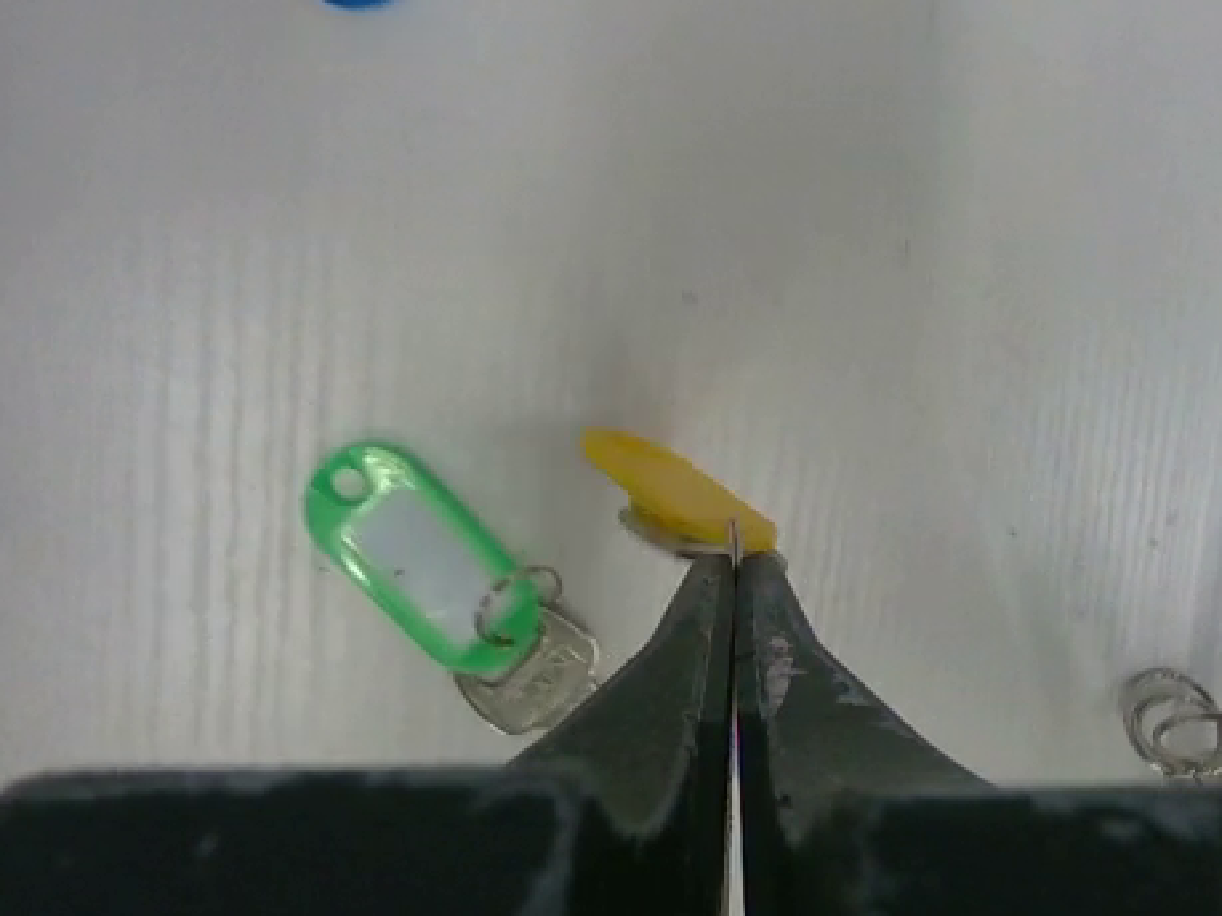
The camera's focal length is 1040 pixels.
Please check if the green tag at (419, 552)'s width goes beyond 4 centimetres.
No.
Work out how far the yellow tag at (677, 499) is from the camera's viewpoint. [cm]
19.2
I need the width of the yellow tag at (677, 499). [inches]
0.5
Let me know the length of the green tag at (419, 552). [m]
0.050
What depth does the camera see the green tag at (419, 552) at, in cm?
18.4
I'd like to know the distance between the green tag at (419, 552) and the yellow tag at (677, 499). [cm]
4.7
